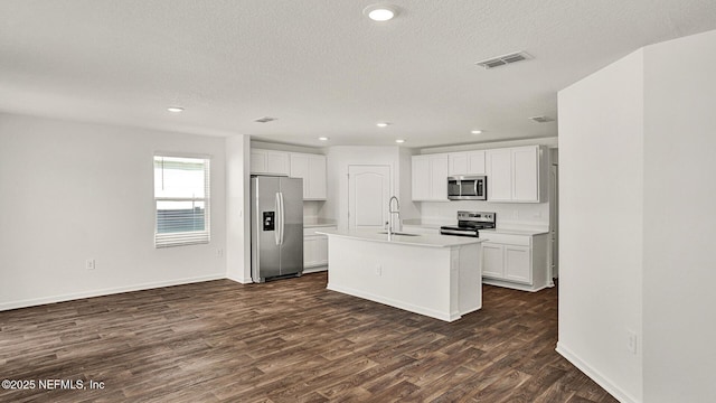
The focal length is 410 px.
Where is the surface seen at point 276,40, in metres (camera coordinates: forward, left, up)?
(2.58, 0.51, 1.01)

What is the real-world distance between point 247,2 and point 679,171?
2.66 m

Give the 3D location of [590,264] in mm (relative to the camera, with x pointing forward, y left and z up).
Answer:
(3199, -1807, -492)

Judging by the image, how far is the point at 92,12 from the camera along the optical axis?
86.0 inches

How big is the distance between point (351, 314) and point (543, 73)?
3228 millimetres

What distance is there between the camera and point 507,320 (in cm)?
458

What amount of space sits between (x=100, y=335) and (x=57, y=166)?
2526 millimetres

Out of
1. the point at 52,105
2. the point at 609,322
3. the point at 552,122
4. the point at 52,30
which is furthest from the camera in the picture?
the point at 552,122

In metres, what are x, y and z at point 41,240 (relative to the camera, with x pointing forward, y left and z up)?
(5.22, 4.02, -0.49)

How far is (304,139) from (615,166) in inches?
195

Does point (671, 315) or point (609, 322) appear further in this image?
point (609, 322)

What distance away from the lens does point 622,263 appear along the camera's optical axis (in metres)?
2.81

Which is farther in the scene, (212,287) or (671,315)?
(212,287)

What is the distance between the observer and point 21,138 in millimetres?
5055

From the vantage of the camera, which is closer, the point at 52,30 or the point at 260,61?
the point at 52,30

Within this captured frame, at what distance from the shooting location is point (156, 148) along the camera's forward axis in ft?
20.0

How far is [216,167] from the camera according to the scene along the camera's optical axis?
6.83 m

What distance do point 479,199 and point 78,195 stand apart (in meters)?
5.95

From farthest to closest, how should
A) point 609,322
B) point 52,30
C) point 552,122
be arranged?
point 552,122 > point 609,322 > point 52,30

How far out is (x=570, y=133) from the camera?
138 inches

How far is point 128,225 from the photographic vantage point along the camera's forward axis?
19.4 feet

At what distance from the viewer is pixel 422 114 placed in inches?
194

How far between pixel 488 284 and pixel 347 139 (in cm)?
331
